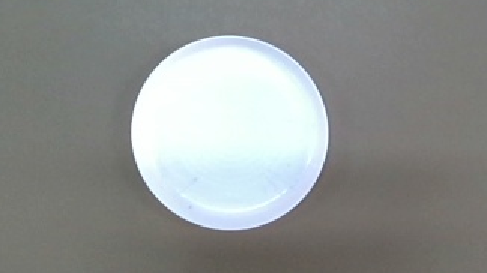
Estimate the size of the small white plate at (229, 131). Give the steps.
Actual size ≈ 18.7 cm
Opposite edges: (131, 132), (328, 132)
Size in pixels = 328 − 131 = 197 px
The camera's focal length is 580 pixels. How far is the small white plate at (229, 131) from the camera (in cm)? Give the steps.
Distance = focal length × actual size ÷ size in pixels = 580 × 18.7 ÷ 197 = 55.1 cm
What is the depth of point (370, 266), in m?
0.593
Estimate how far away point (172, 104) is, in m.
0.555
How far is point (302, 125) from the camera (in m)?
0.563
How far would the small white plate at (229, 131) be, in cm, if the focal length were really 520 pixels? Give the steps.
Distance = focal length × actual size ÷ size in pixels = 520 × 18.7 ÷ 197 = 49.4 cm
